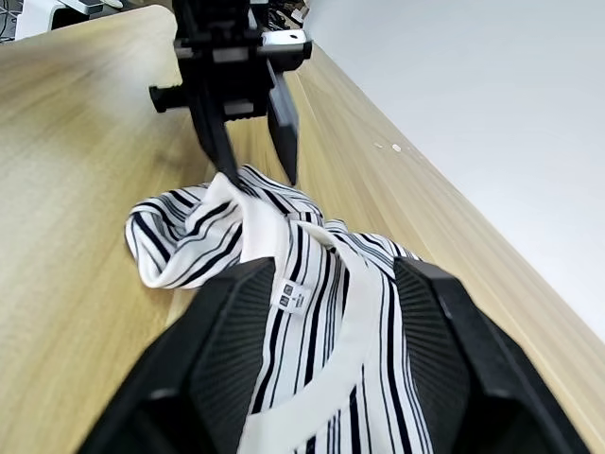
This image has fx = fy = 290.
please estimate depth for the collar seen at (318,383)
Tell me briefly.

The collar seen at (318,383) sits about 14.2 cm away.

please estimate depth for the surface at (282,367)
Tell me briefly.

The surface at (282,367) sits about 14.0 cm away.

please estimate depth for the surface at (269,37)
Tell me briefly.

The surface at (269,37) sits about 18.2 cm away.

